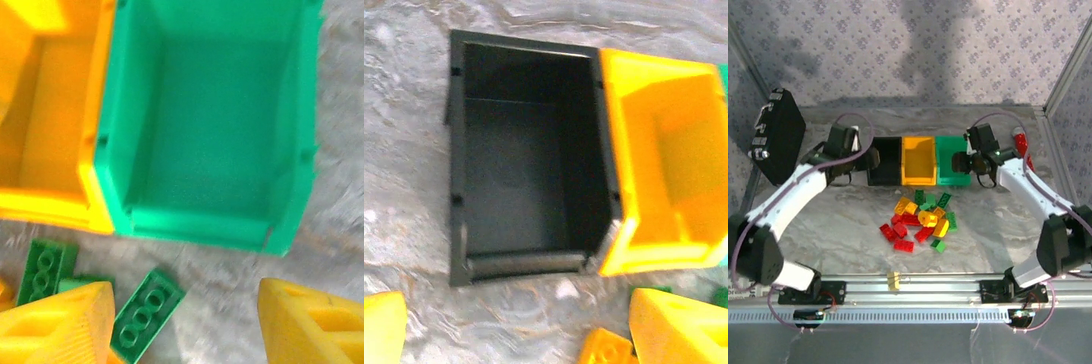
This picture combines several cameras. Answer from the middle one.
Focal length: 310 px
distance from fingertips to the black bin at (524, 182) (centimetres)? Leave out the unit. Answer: 20.0
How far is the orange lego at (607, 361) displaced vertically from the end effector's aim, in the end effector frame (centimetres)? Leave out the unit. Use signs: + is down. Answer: 16.3
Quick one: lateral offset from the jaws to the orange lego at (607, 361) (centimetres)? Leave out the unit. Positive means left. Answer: -7.6
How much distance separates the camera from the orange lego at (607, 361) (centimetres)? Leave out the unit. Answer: 25.3
